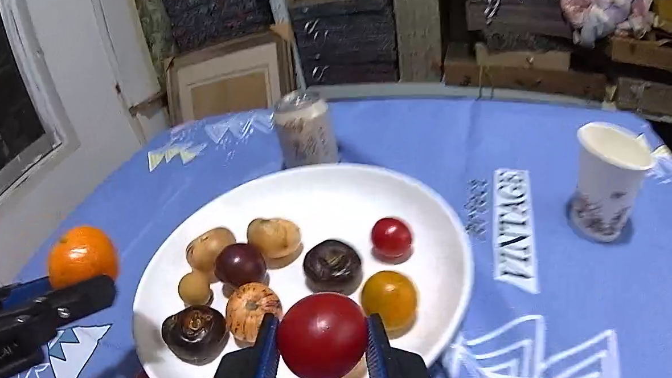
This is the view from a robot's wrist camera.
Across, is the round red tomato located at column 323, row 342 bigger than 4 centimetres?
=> No
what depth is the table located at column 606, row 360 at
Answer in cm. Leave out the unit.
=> 16.2
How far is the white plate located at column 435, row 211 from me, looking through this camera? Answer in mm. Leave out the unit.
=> 264
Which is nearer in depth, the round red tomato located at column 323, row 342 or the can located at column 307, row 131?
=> round red tomato
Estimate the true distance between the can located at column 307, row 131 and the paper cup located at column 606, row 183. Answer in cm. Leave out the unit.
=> 29.2
